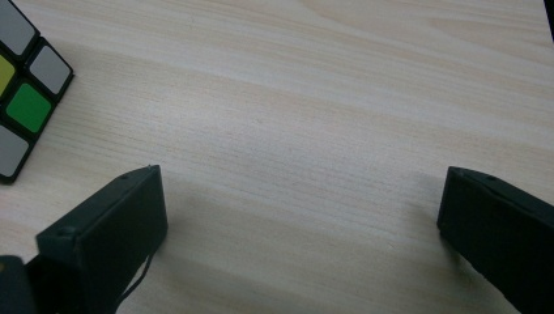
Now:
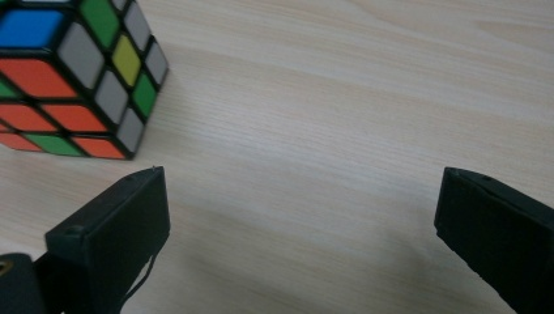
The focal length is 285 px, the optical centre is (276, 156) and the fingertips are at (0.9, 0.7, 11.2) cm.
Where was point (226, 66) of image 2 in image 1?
[141, 71]
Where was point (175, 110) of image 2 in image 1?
[73, 124]
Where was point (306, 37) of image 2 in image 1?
[237, 37]
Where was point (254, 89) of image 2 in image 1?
[168, 98]
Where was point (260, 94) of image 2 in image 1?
[174, 104]
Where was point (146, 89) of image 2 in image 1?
[34, 100]
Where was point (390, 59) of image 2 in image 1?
[328, 62]
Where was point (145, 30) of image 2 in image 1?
[29, 31]
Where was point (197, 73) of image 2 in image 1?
[107, 81]
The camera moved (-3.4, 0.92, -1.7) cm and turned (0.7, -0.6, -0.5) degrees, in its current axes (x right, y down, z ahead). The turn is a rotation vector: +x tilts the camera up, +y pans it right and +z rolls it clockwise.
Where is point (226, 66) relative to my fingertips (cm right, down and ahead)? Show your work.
In image 1: (141, 71)
Lens distortion: small
With the camera's turn undone = (141, 71) rotated by (-0.7, 0.6, 0.5) degrees = (146, 74)
Parallax in x = 146 − 226 = -80 px
Pixels from centre = 146 − 276 = -130 px
Depth = (focal length × move right − pixels from centre × move ahead) ÷ parallax = (285 × (-3.4) − (-130) × (-1.7)) ÷ (-80) = (-969 − 221) ÷ (-80) = -1190 ÷ (-80) = 14.9 cm
Right of the camera = (x − centre x) × depth ÷ focal length = (226 − 276) × 14.9 ÷ 285 = -2.6 cm
Down from the camera = (y − centre y) × depth ÷ focal length = (66 − 156) × 14.9 ÷ 285 = -4.7 cm
From the fingertips = (right, down, depth) − fingertips = (-2.6, -4.7, 14.9) − (0.9, 0.7, 11.2) = (-3.5, -5.4, 3.7) cm
Would closing now pinch that exact spot? no
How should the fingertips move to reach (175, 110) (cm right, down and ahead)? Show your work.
In image 1: (73, 124)
Lens distortion: small
With the camera's turn undone = (73, 124) rotated by (-0.7, 0.6, 0.5) degrees = (78, 126)
Parallax in x = 78 − 175 = -97 px
Pixels from centre = 78 − 276 = -198 px
Depth = (focal length × move right − pixels from centre × move ahead) ÷ parallax = (285 × (-3.4) − (-198) × (-1.7)) ÷ (-97) = (-969 − 336.6) ÷ (-97) = -1305.6 ÷ (-97) = 13.5 cm
Right of the camera = (x − centre x) × depth ÷ focal length = (175 − 276) × 13.5 ÷ 285 = -4.8 cm
Down from the camera = (y − centre y) × depth ÷ focal length = (110 − 156) × 13.5 ÷ 285 = -2.2 cm
From the fingertips = (right, down, depth) − fingertips = (-4.8, -2.2, 13.5) − (0.9, 0.7, 11.2) = (-5.7, -2.9, 2.3) cm
Would closing now pinch that exact spot? no
